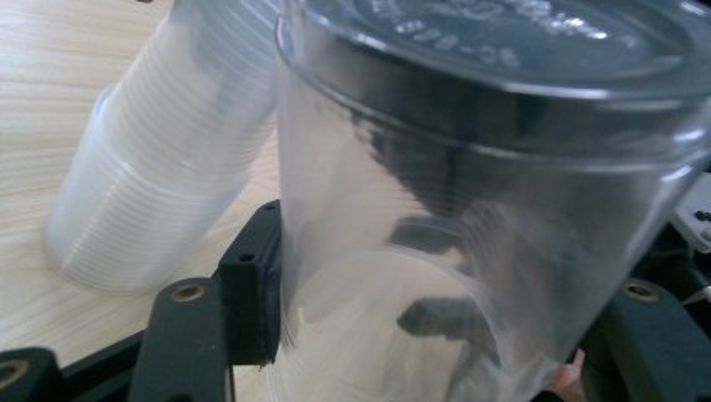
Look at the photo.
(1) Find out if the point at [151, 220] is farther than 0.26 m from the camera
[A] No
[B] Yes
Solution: A
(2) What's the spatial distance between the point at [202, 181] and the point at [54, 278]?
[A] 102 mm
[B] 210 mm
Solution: A
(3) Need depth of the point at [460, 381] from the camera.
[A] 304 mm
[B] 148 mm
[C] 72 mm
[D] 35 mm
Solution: C
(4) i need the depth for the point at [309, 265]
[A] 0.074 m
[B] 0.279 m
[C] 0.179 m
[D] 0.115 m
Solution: A
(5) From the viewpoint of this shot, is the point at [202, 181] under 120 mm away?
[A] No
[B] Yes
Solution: A
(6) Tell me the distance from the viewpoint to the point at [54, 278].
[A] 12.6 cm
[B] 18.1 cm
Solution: B
